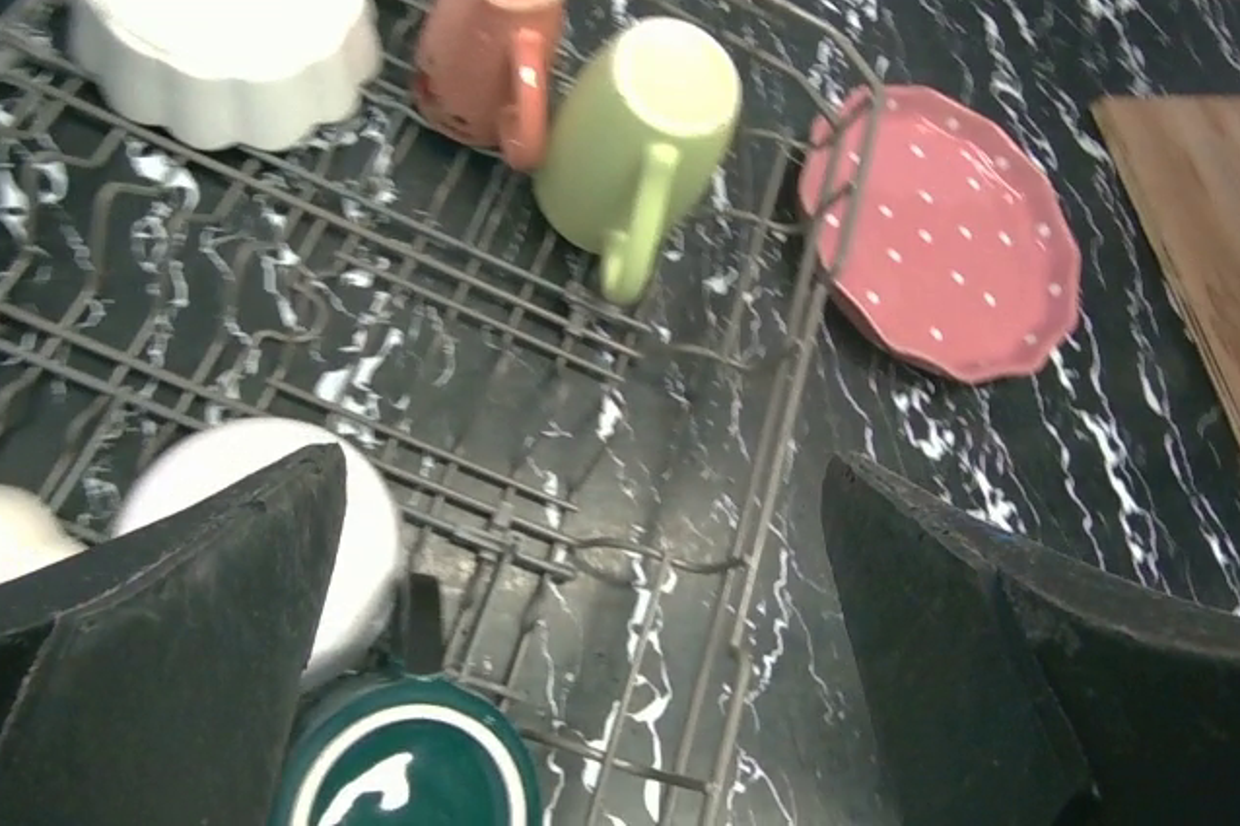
Give me the width of the yellow-green mug at (652, 107), please. [centimeters] Number only.
=> 7.5
what's the real distance the pink dotted plate at (955, 280) to the yellow-green mug at (652, 107)
[centimeters] Number only.
=> 25.7
how long the yellow-green mug at (652, 107) is in centimeters? Number only.
=> 11.5
From the camera, how far is the yellow-green mug at (652, 107) in centimeters? Number only.
=> 34.7
